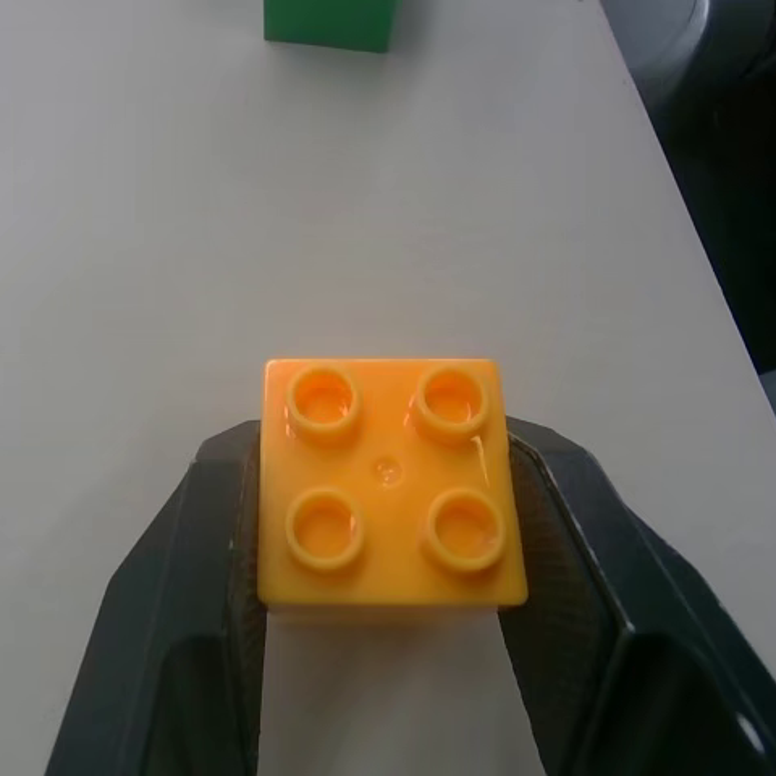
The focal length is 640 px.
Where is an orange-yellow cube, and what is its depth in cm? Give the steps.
Pixel: (387, 500)
Opposite edges: (261, 482), (510, 482)
Apparent size = 510 − 261 = 249 px
Real size ≈ 3.2 cm
Distance = focal length × real size ÷ apparent size = 640 × 3.2 ÷ 249 = 8.2 cm
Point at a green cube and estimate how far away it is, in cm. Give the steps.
Pixel: (358, 25)
Opposite edges: (265, 25), (392, 25)
Apparent size = 392 − 265 = 127 px
Real size ≈ 3.0 cm
Distance = focal length × real size ÷ apparent size = 640 × 3.0 ÷ 127 = 15.1 cm
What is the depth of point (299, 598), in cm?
7.7
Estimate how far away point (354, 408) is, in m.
0.084
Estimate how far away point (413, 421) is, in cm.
8.5
